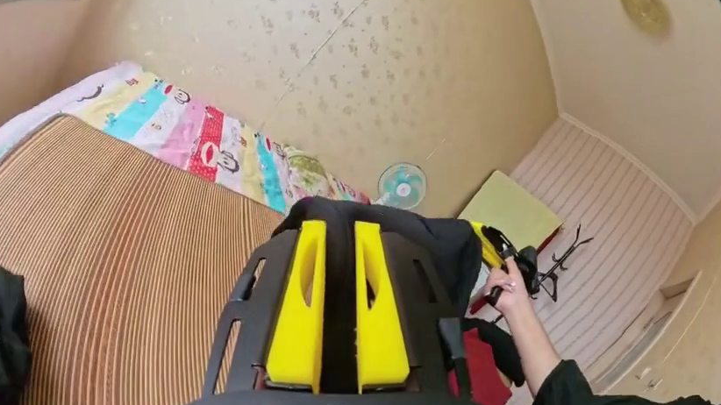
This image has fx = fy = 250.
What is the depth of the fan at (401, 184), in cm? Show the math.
Physical size ≈ 32.8 cm
Opposite edges: (379, 181), (425, 189)
Size in the image = √((425 - 379)² + (189 - 181)²) = 47 px
Depth = focal length · physical size / size in the image = 250 · 32.8 / 47 = 174.5 cm
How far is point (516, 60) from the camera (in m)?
1.55
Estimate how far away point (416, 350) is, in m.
0.07
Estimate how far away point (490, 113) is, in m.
1.86
